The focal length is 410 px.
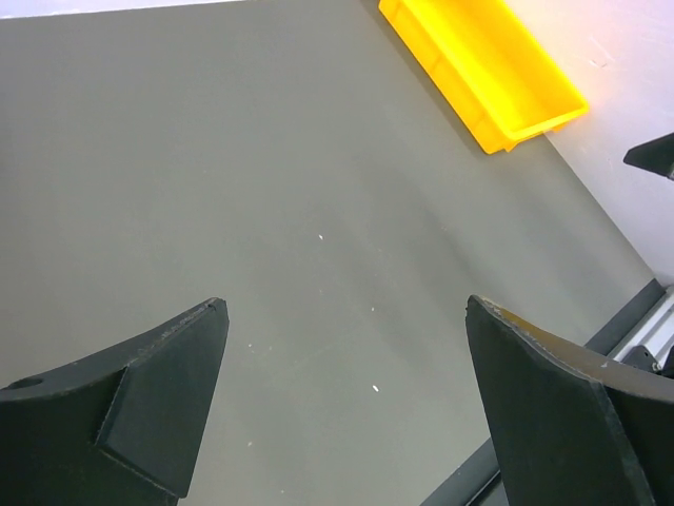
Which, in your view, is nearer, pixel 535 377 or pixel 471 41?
pixel 535 377

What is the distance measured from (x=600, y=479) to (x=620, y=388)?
1.6 centimetres

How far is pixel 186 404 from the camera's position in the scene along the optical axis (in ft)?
0.367

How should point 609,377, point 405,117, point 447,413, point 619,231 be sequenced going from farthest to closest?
point 619,231 → point 405,117 → point 447,413 → point 609,377

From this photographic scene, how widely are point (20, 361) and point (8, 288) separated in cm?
6.9

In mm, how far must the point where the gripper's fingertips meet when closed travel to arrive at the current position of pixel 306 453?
305

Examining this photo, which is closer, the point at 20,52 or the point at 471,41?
the point at 20,52

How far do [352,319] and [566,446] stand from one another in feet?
1.295

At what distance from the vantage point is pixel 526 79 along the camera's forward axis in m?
0.794

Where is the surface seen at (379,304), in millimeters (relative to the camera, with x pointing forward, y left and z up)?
(493, -45, -60)

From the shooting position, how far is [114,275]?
15.91 inches

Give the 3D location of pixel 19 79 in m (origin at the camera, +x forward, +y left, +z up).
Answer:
(0.455, 0.361, 0.194)

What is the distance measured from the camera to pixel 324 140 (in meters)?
0.570

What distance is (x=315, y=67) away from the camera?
625 millimetres

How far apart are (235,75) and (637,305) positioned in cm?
71.5

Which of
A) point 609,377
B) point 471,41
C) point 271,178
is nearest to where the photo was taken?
point 609,377

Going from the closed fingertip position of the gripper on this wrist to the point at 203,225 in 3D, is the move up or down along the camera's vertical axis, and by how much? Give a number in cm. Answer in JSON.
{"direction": "up", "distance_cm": 5.1}

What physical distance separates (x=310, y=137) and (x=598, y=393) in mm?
533

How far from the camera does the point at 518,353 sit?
0.338 feet

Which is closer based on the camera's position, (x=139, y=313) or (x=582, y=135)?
(x=139, y=313)

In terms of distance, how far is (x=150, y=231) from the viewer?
435 millimetres

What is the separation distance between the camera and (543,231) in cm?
65.1

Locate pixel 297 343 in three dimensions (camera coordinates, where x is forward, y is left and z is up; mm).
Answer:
(439, 48, -95)

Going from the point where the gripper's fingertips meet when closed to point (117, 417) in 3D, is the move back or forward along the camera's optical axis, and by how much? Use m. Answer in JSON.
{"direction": "back", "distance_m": 0.070}

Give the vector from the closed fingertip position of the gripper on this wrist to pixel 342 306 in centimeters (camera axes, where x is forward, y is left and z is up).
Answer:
(32.6, 0.0, -4.1)

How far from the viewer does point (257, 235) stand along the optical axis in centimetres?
47.5

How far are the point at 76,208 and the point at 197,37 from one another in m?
0.305
